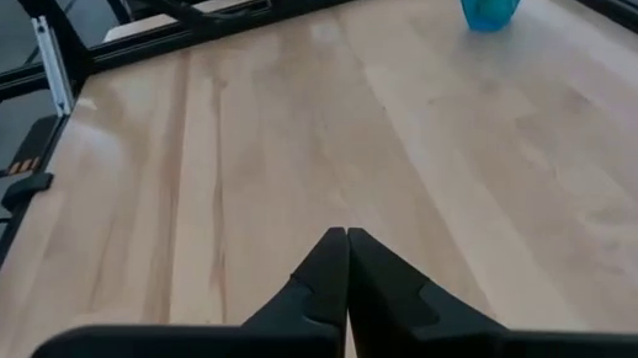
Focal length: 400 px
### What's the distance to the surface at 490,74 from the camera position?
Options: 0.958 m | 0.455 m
0.455 m

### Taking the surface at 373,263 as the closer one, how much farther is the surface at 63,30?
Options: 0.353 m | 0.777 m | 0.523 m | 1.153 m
0.523 m

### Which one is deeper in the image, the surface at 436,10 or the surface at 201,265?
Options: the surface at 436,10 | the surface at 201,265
the surface at 436,10

